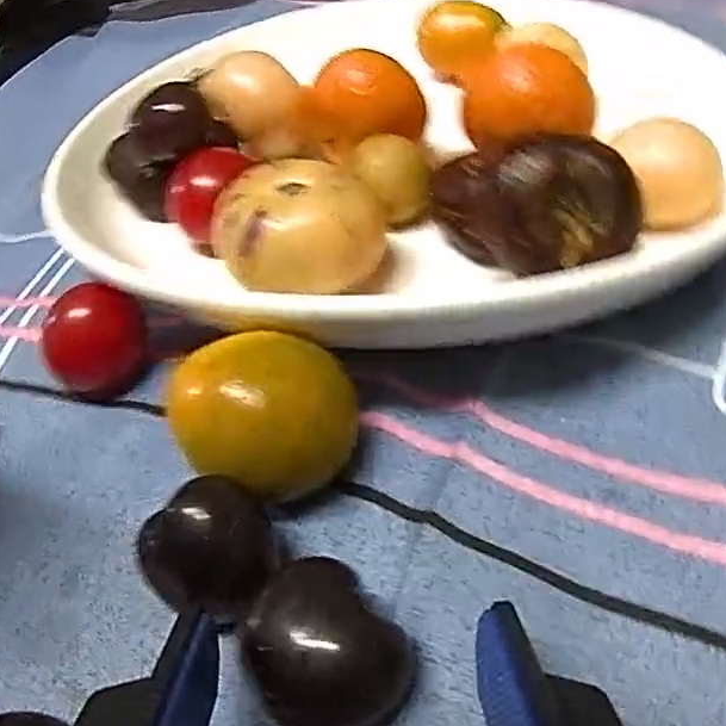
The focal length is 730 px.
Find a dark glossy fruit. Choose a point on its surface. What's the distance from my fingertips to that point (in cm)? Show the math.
Where the fingertips would meet: pixel (356, 639), depth ≈ 12.9 cm
Dark glossy fruit: pixel (210, 550), depth ≈ 13.7 cm
Ahead = object depth − fingertip depth = 13.7 − 12.9 = 0.8 cm
Right of the fingertips ≈ -2.8 cm
Down from the fingertips ≈ -1.5 cm
Total distance = √(ahead² + right² + down²) = √(0.8² + (-2.8)² + (-1.5)²) = 3.3 cm
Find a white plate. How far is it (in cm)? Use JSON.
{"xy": [646, 70], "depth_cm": 25.5}
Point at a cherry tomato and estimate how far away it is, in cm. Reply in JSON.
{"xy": [97, 328], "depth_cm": 18.9}
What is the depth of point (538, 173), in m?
0.164
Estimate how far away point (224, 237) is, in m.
0.183
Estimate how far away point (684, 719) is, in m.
0.118
